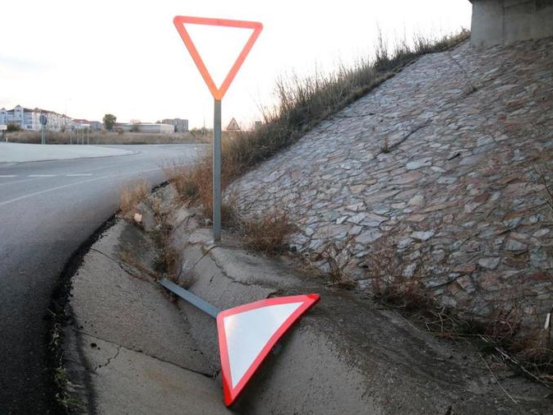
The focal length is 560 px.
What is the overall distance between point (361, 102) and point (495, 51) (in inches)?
106

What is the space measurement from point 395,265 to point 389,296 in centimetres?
38

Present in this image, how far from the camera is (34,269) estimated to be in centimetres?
538

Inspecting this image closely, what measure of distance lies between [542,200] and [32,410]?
4316 mm

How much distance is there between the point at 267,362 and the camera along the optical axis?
394 cm

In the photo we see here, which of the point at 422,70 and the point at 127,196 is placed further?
the point at 422,70

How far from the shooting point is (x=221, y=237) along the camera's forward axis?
6528 millimetres

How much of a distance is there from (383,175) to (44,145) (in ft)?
100

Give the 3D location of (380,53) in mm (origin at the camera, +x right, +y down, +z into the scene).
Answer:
(2645, -3948, 14280)

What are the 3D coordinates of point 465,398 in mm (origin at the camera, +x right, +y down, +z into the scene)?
(1038, 1048, 3076)

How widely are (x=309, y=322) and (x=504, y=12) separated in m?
9.40

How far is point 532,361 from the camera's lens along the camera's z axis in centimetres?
351

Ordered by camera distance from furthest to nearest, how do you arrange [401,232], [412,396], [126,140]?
1. [126,140]
2. [401,232]
3. [412,396]

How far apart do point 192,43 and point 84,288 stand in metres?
2.72

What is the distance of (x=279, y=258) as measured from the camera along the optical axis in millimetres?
5856

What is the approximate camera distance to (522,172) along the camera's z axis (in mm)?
5570

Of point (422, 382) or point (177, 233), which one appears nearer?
point (422, 382)

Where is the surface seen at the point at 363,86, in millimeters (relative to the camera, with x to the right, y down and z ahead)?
(1944, -2698, 12475)

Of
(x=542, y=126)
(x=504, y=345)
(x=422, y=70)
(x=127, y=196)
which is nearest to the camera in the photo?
(x=504, y=345)

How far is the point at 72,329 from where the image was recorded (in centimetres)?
412

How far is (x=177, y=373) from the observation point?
4.10m

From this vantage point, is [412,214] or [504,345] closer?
[504,345]

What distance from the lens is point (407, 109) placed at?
9.61 meters
